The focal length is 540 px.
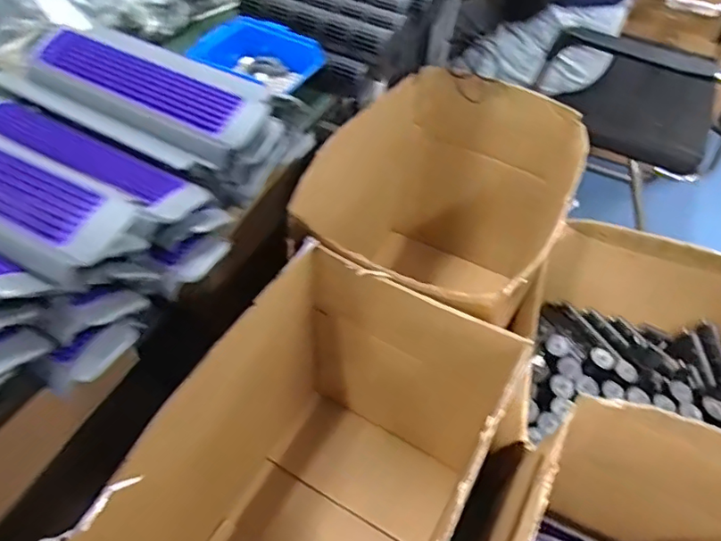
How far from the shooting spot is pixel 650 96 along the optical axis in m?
1.328

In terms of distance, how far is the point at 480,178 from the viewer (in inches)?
53.79

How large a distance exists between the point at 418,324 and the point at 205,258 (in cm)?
35.6

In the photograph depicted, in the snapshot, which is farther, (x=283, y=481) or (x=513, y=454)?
(x=283, y=481)

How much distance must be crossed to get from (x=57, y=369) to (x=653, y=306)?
1.311 meters

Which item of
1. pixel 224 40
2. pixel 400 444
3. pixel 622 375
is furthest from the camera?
pixel 400 444

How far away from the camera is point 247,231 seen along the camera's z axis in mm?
1155

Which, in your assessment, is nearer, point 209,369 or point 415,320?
point 415,320

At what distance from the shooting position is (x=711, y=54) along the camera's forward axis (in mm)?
1412

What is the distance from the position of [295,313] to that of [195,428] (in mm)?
266

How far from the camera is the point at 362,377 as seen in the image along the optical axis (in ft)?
3.747

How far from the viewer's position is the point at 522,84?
114.2cm

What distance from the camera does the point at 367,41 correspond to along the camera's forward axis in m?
0.700

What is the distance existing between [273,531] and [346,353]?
371 mm

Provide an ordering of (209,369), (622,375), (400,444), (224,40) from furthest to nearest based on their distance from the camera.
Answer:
(400,444) > (622,375) > (209,369) > (224,40)

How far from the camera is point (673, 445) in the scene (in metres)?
0.728

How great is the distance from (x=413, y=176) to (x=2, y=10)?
0.931 m

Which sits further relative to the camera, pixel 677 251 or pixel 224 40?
pixel 677 251

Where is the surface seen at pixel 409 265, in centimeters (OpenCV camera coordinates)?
(13.2, -1.3, 146.5)

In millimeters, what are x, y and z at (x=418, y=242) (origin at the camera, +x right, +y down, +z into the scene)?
(171, -82, 1579)

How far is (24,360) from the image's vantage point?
1.338 ft

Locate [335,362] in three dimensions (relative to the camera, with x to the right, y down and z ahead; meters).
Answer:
(-0.052, 0.194, 1.132)

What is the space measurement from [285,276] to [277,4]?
0.369 meters
